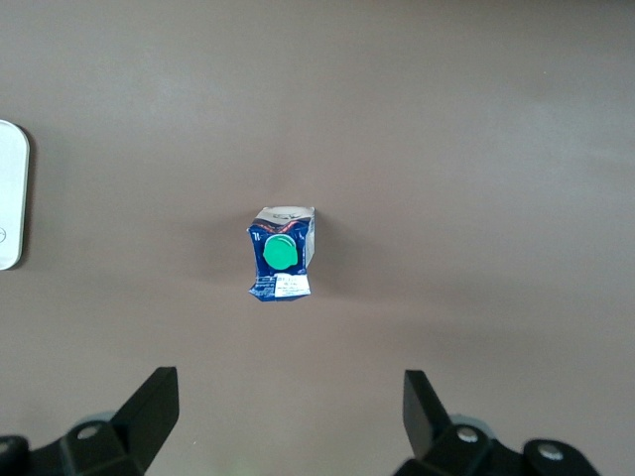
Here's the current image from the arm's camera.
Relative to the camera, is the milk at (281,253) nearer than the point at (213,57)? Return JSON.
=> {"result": true}
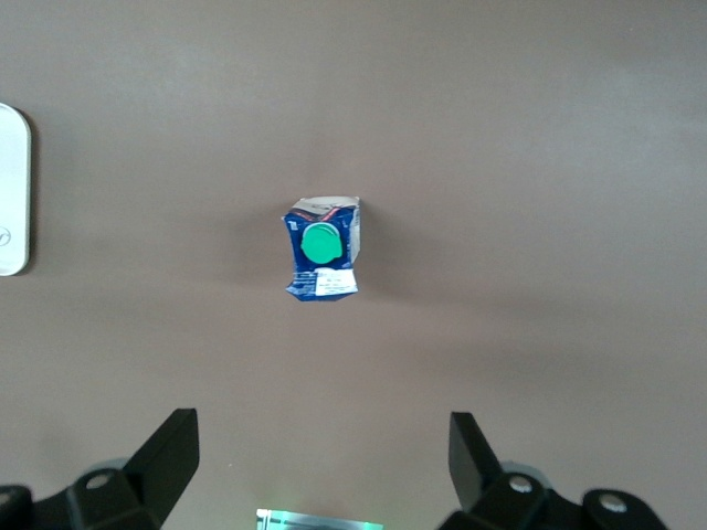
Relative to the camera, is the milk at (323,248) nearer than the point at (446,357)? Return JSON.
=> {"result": true}
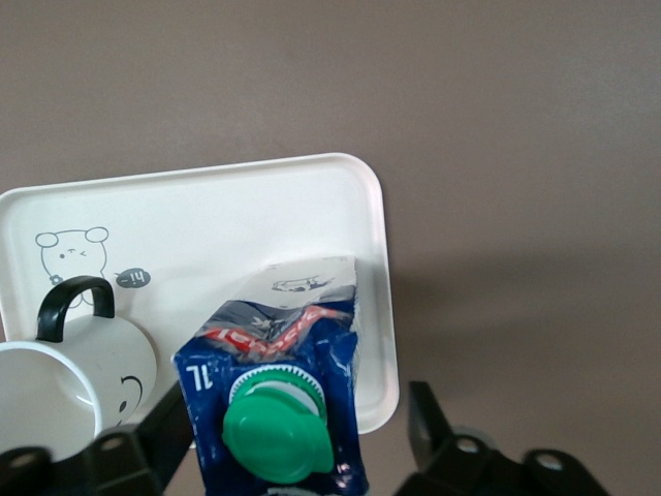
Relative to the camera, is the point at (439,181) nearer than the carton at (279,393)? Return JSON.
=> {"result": false}
